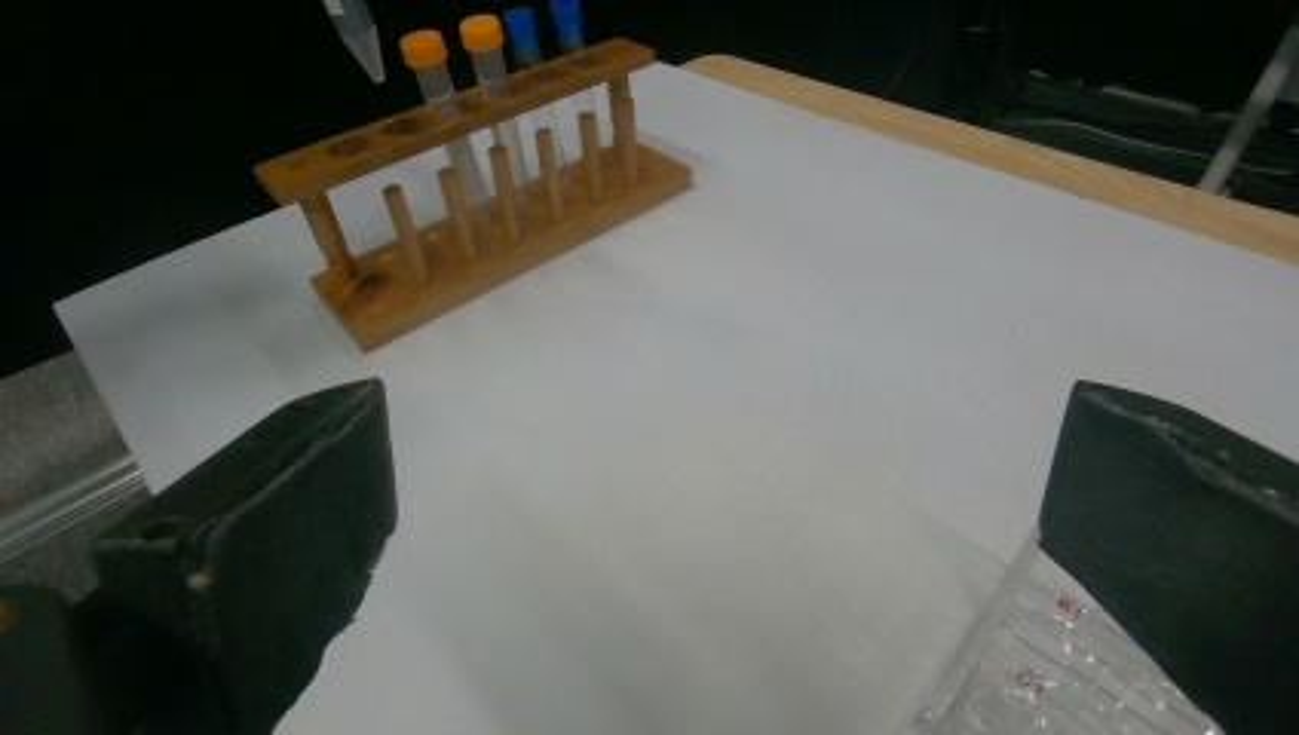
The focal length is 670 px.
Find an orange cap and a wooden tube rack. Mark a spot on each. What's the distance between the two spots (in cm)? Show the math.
Orange cap: at (479, 38), depth ≈ 34.4 cm
Wooden tube rack: at (393, 286), depth ≈ 36.9 cm
Offset in the image plane ≈ 13.7 cm
Depth offset = 36.9 - 34.4 = 2.5 cm
Straight-line distance = sqrt(offset in the image plane^2 + depth offset^2) = sqrt(13.7^2 + 2.5^2) = 13.9 cm
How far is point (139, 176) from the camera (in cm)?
93.9
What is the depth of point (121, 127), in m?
0.896
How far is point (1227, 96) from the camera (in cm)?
172.0
